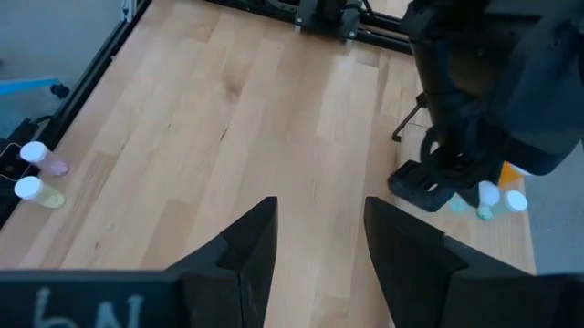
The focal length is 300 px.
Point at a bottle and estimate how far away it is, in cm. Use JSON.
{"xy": [33, 190], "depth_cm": 34.8}
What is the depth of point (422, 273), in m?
0.068
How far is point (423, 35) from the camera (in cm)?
22.9
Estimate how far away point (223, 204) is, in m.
0.431
